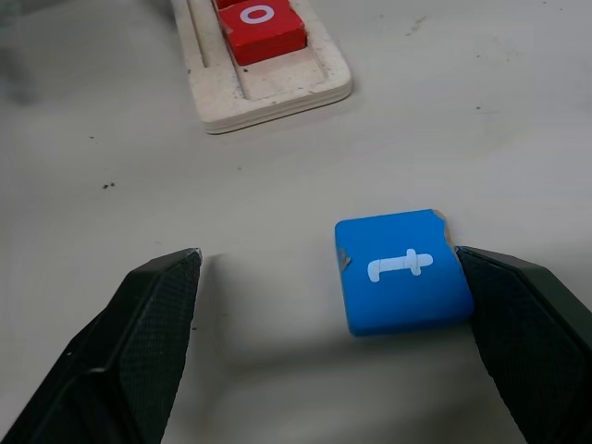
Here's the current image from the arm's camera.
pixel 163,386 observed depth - 7.1 cm
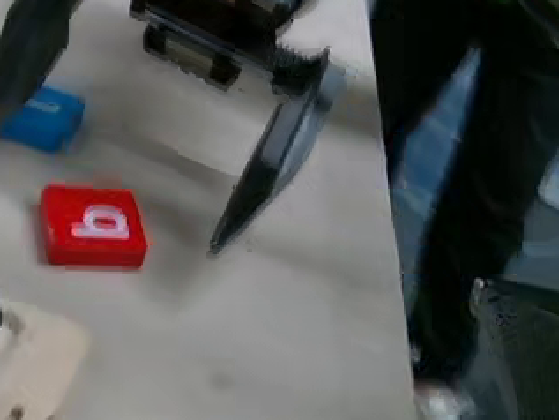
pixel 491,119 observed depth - 104.6 cm
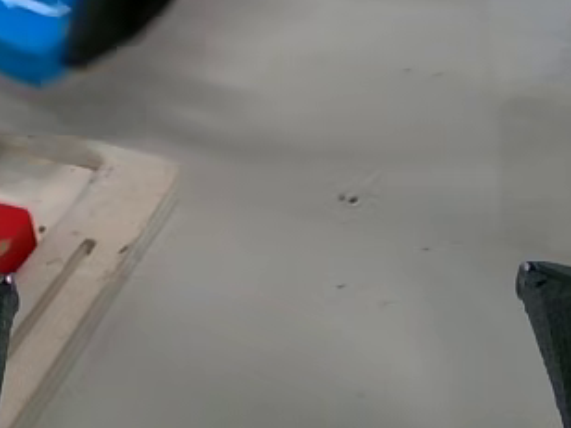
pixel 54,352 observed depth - 13.3 cm
